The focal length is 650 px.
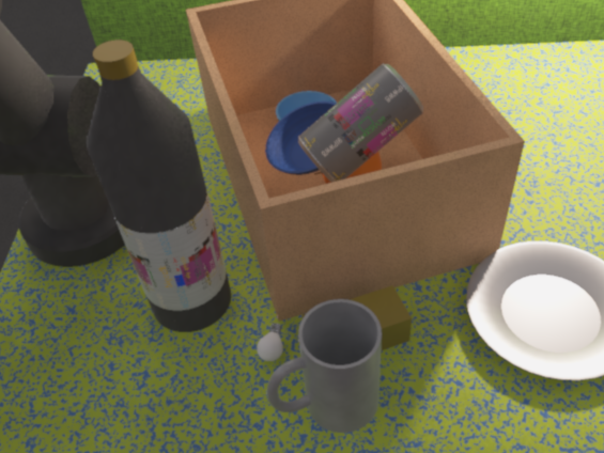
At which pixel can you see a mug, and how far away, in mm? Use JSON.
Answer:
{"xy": [329, 385], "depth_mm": 540}

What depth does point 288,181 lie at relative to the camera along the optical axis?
0.842 meters

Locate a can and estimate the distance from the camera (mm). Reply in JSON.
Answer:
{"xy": [360, 123], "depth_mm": 648}

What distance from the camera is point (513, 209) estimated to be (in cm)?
78.4

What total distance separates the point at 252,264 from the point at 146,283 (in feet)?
0.473

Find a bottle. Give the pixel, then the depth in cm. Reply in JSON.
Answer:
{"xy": [157, 193], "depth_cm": 54.9}

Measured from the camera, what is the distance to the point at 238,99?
930mm

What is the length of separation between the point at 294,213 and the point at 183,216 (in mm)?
99

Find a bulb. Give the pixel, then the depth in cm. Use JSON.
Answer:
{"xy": [270, 344], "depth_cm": 64.4}

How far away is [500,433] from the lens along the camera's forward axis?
0.589 metres

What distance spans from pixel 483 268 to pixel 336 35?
400 mm

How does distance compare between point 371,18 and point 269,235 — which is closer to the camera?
point 269,235

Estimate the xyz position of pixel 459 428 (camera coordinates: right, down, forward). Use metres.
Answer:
(0.146, 0.189, 0.595)

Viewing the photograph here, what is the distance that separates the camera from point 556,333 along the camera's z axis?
654mm

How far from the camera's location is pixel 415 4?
1079 millimetres

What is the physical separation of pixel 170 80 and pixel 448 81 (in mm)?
484

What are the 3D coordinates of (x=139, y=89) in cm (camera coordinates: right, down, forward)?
(-12.6, -10.7, 51.1)

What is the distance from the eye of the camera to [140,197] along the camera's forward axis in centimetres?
54.8

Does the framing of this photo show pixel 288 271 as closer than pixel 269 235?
No

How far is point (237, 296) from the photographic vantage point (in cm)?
72.1
